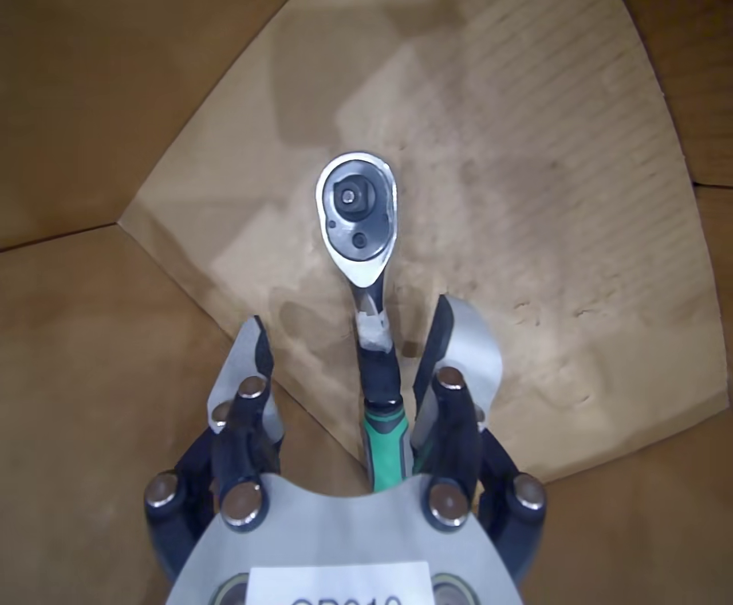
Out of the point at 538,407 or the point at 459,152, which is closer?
the point at 459,152

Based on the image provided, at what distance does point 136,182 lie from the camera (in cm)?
12.0

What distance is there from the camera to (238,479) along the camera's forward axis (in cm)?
6.3

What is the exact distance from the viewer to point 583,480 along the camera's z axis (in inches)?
6.52

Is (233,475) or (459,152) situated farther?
(459,152)

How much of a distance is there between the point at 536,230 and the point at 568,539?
0.590ft

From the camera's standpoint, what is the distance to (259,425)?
7.9cm

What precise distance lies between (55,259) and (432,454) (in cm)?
15.2

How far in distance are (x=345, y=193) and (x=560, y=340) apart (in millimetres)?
124

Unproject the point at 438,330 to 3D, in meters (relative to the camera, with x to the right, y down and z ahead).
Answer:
(0.030, 0.011, 0.103)

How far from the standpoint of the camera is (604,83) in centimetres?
8.8

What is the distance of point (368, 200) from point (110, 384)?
0.116 m

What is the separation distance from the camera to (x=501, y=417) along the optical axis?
159 millimetres

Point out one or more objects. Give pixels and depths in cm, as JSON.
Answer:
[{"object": "ratchet wrench", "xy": [356, 215], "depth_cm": 10.1}]

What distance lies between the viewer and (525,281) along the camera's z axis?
123 millimetres

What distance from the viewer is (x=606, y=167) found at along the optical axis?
3.90 inches

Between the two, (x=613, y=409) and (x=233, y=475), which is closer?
(x=233, y=475)

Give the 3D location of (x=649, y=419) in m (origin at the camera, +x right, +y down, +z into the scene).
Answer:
(0.169, 0.068, 0.147)
